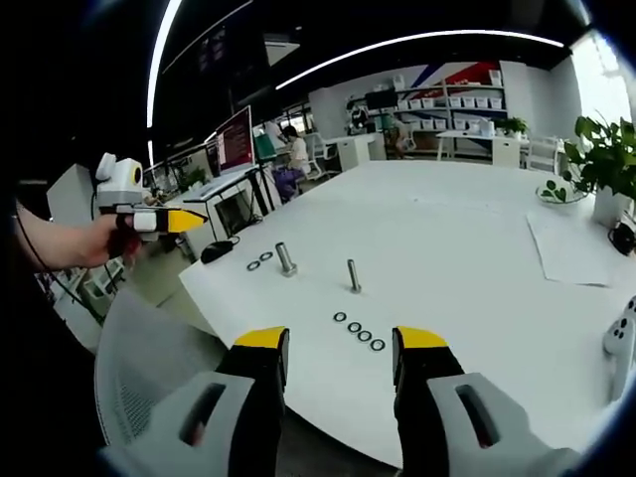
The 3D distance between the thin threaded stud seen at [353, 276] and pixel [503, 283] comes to 25.3 cm.
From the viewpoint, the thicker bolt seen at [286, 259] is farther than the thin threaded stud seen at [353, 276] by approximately 7.9 cm.
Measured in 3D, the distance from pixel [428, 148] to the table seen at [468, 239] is 498.7 cm.
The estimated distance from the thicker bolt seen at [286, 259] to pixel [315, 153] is 358.9 cm.
